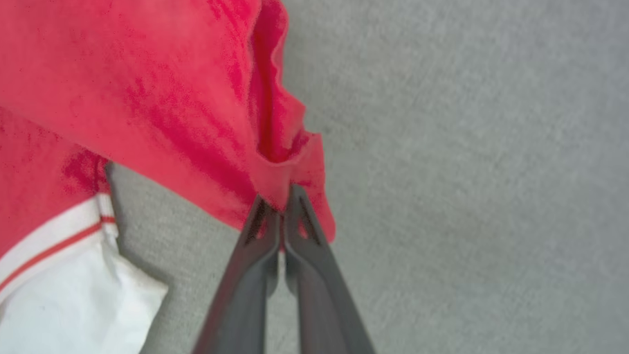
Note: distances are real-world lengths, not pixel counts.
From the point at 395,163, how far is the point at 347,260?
55mm

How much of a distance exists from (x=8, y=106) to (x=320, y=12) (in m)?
0.147

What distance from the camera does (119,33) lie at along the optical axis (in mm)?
138

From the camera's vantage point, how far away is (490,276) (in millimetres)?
189

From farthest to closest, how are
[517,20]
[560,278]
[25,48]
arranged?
[560,278]
[517,20]
[25,48]

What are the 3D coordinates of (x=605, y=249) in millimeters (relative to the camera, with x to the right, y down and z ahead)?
(159, 39, 197)

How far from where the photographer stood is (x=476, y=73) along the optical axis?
0.169 m

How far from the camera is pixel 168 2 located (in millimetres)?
139

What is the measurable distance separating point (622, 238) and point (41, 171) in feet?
0.999

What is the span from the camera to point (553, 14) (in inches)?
6.74

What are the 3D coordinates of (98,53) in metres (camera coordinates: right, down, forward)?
(-0.095, -0.055, 0.138)

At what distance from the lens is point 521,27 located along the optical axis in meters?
0.169

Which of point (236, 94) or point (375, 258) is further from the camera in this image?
point (375, 258)

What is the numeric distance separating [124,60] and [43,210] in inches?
3.23

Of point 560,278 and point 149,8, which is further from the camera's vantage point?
point 560,278

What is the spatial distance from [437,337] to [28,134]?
9.23 inches

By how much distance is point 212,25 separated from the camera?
0.142 m

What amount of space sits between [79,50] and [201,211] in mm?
91

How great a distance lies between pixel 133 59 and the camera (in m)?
0.140

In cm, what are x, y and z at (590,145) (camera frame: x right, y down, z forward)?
(14.1, -1.6, 18.4)

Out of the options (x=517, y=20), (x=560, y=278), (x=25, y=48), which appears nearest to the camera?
(x=25, y=48)

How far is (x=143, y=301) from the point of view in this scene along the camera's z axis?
154 millimetres

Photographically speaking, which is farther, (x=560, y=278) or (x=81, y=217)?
(x=560, y=278)
